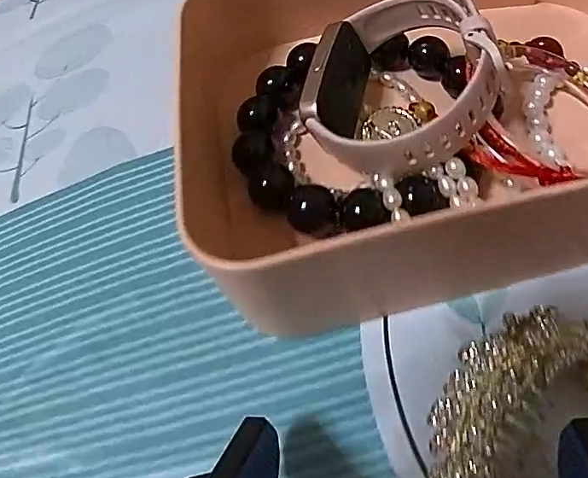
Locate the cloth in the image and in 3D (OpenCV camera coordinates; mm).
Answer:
[74, 315], at (-75, 23, 165)

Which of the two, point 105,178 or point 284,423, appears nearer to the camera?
point 284,423

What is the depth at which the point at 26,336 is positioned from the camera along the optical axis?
165 millimetres

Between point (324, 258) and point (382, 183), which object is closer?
point (324, 258)

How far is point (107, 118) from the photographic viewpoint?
209 millimetres

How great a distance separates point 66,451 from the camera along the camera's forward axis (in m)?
0.14

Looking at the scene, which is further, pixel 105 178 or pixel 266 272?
pixel 105 178

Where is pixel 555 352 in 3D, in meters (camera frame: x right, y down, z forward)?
(0.066, 0.029, 0.119)

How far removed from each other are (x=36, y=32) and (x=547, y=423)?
1.028ft

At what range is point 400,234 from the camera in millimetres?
107

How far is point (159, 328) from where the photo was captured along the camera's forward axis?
0.16 m

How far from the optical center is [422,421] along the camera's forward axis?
0.421 ft

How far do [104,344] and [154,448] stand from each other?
3.8cm

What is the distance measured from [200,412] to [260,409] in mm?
18

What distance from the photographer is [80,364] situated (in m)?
0.16

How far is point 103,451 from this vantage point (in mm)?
141

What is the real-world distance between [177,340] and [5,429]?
0.07 metres

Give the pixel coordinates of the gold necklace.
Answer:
(526, 400)

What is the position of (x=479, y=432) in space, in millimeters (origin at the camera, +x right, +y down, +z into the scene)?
(44, 48, 117)

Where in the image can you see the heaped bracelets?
(416, 127)
